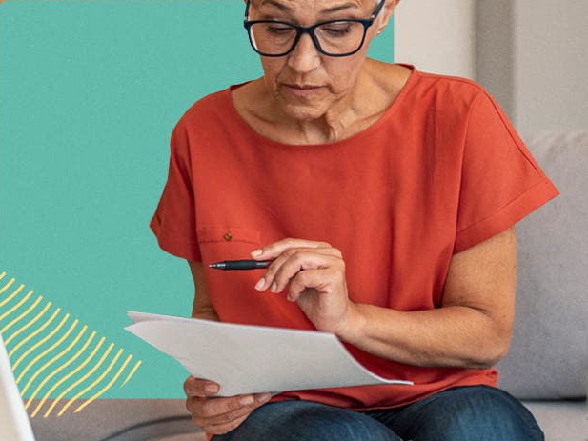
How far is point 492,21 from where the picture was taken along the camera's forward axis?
2.95 meters

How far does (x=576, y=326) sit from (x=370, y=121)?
60 cm

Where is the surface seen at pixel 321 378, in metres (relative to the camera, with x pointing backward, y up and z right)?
(-0.98, -0.14, 0.02)

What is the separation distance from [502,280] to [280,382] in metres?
0.39

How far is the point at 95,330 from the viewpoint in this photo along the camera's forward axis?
5.34 feet

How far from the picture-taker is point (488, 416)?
117 cm

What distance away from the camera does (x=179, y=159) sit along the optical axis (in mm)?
1460

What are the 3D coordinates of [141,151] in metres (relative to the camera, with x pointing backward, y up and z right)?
(-1.63, 0.10, -0.23)

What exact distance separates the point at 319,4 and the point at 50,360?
72 centimetres

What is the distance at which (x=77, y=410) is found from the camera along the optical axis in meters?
1.67

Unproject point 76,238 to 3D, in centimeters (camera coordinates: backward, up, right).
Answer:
(-162, -3, -33)

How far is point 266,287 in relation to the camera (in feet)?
3.53

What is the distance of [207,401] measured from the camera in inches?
47.8

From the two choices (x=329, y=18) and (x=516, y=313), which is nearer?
(x=329, y=18)

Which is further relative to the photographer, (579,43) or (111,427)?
(579,43)

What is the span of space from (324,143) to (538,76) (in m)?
1.59

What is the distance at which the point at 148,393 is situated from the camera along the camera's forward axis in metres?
1.66

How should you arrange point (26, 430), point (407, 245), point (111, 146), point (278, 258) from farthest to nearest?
1. point (111, 146)
2. point (407, 245)
3. point (278, 258)
4. point (26, 430)

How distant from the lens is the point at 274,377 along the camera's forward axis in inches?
40.0

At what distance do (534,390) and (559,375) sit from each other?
5 centimetres

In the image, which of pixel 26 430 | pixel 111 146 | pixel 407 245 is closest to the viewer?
pixel 26 430

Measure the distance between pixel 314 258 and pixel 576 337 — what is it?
2.63 feet

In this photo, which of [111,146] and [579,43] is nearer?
[111,146]
